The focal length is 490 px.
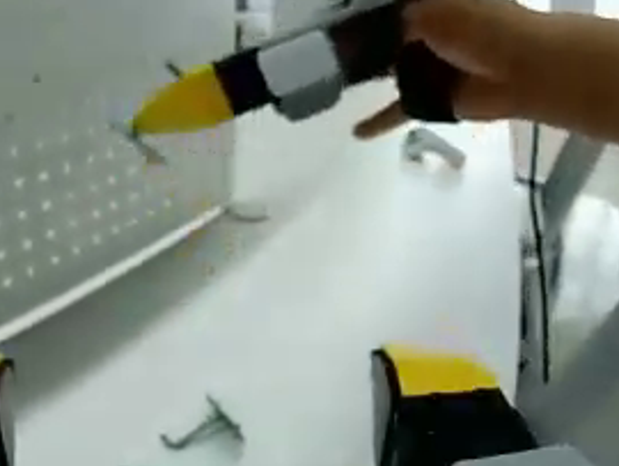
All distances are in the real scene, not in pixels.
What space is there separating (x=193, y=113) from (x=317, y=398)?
0.733 ft

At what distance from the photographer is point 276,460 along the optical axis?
0.927 ft

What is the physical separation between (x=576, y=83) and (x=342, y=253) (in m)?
0.356

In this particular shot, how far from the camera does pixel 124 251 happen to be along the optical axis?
458 mm

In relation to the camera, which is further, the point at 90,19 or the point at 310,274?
the point at 310,274

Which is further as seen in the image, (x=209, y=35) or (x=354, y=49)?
(x=209, y=35)

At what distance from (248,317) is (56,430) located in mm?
191

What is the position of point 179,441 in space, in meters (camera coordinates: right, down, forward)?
(-0.073, 0.135, 0.283)

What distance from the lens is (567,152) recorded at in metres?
1.004

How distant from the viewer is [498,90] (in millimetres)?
232

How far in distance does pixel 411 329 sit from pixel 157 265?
0.258 m

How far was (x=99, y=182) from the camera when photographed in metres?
0.402

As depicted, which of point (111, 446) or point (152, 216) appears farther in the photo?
point (152, 216)

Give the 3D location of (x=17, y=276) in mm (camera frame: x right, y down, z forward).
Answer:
(-228, 44, 339)

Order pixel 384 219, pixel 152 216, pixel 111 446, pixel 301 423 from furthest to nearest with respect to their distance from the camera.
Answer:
pixel 384 219 → pixel 152 216 → pixel 301 423 → pixel 111 446

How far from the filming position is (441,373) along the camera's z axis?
109 millimetres

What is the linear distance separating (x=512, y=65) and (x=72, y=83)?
31.9 cm

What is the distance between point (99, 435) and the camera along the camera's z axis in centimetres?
27.8

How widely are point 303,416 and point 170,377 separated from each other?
0.101m

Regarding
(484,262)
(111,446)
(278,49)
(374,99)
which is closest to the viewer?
(278,49)

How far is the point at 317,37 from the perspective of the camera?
0.629 ft

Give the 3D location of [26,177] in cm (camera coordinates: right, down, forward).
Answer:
(-21.3, -3.6, 32.4)

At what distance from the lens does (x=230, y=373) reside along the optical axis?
1.160 ft
